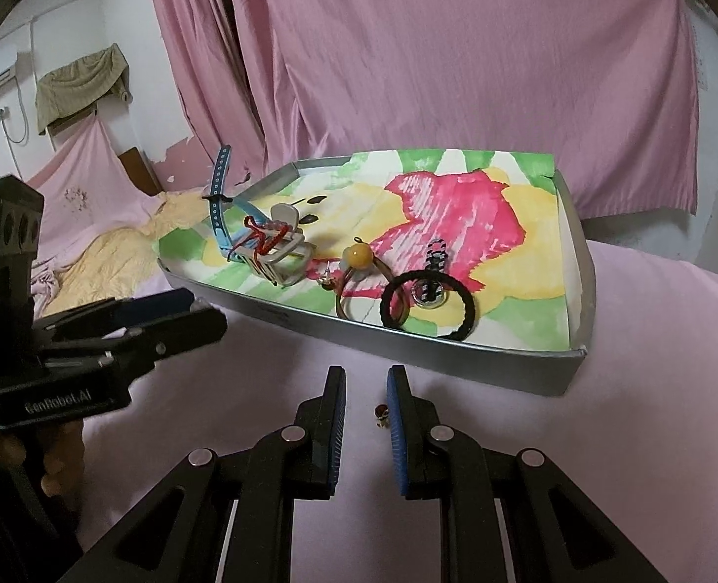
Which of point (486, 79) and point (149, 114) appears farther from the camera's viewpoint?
point (149, 114)

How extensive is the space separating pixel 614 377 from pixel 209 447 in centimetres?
23.1

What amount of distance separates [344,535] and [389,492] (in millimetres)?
28

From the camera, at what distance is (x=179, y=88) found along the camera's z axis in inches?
47.31

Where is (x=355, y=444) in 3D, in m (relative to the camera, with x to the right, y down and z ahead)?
(-0.002, 0.073, 0.132)

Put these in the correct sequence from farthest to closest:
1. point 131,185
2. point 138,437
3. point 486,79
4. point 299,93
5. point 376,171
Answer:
point 131,185
point 299,93
point 486,79
point 376,171
point 138,437

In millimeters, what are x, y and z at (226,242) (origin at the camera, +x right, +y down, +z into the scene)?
(-121, -45, 256)

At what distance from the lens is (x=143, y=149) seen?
182.4 centimetres

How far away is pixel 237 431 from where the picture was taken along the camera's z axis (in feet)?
0.480

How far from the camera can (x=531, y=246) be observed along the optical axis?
8.12 inches

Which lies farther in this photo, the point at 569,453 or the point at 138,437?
the point at 138,437

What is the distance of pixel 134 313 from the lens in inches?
6.10

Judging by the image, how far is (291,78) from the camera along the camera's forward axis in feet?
2.672

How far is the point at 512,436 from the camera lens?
0.382 ft

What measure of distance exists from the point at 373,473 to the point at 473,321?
95 mm

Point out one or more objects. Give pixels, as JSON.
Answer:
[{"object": "small earring", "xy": [382, 414]}]

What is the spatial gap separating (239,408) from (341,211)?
220 mm

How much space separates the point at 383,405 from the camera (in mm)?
143
